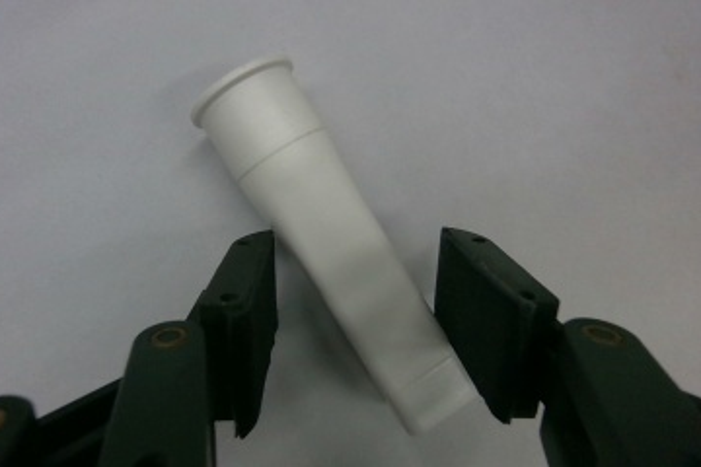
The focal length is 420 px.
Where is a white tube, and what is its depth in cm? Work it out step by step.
Position in the image: (330, 263)
Endpoints: (230, 72), (432, 427)
Size in the image = sqrt((432 - 230)^2 + (427 - 72)^2) = 408 px
True size: about 9.0 cm
Depth = focal length * true size / size in the image = 420 * 9.0 / 408 = 9.3 cm
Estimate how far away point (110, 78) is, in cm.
10.8
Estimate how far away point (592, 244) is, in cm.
12.4
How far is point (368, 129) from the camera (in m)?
0.117
